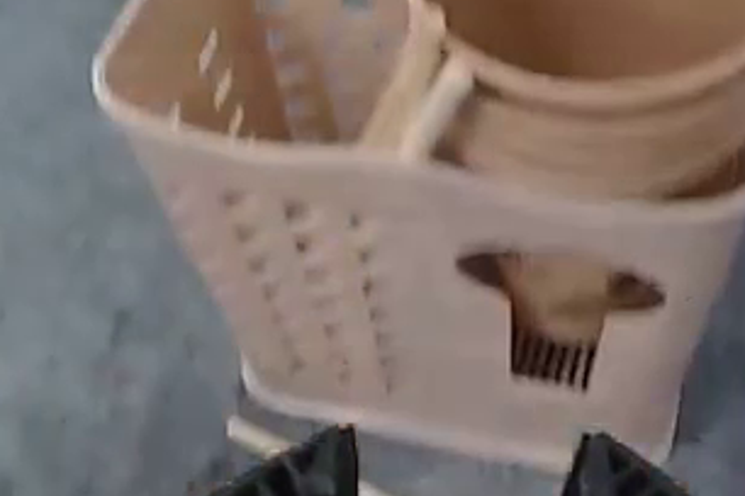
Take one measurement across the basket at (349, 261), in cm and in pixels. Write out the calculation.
Physical span ≈ 15.1 cm
Edge pixels: (97, 96), (712, 298)
Span in the image = √((712 − 97)² + (298 − 96)²) = 647 px
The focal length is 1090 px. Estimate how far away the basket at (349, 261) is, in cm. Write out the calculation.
Depth = focal length × physical span / span in the image = 1090 × 15.1 / 647 = 25.4 cm
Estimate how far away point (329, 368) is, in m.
0.339
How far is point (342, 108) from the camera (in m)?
0.343
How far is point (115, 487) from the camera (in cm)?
36.8
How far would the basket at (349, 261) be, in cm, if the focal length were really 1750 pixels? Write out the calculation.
Depth = focal length × physical span / span in the image = 1750 × 15.1 / 647 = 40.8 cm
